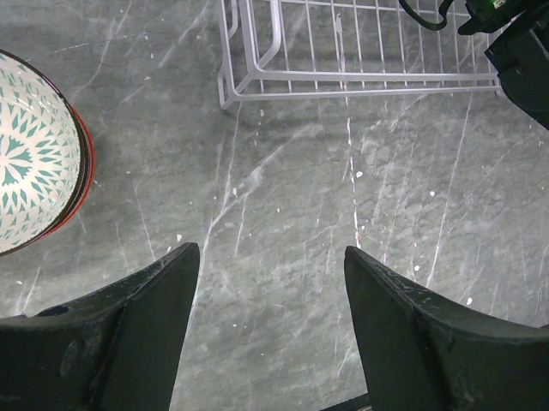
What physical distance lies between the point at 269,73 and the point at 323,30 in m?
0.179

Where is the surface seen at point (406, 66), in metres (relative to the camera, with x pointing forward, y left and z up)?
(0.399, -0.159, 0.169)

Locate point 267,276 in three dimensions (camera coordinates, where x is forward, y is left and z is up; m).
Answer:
(0.339, 0.006, -0.069)

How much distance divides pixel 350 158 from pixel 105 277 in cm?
27.0

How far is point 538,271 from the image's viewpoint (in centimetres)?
50.2

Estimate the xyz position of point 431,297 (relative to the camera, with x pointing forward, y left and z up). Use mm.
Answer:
(92, -44, -25)

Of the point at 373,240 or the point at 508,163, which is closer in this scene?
the point at 373,240

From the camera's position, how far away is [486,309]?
1.514ft

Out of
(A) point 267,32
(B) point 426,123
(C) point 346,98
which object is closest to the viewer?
(A) point 267,32

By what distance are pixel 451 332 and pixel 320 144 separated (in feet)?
1.004

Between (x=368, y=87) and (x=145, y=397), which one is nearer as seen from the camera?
(x=145, y=397)

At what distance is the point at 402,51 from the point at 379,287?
1.237 feet

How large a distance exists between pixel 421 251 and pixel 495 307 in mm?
164

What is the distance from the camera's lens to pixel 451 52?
426 mm

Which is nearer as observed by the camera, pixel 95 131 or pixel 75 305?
pixel 75 305

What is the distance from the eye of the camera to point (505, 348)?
2.10 inches

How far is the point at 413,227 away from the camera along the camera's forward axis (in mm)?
409

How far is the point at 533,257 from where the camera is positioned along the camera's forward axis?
49.6 centimetres

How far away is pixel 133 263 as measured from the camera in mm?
292

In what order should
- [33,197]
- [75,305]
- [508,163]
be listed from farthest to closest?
[508,163]
[33,197]
[75,305]

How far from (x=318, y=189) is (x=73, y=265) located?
0.783 feet

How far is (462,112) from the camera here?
1.429ft

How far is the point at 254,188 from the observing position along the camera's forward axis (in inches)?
13.06
